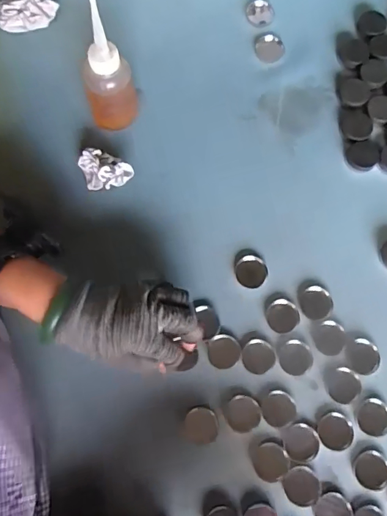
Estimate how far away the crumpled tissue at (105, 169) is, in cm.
49.2
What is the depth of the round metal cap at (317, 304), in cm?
45.6
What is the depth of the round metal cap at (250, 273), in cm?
46.7
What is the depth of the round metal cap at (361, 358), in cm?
44.0
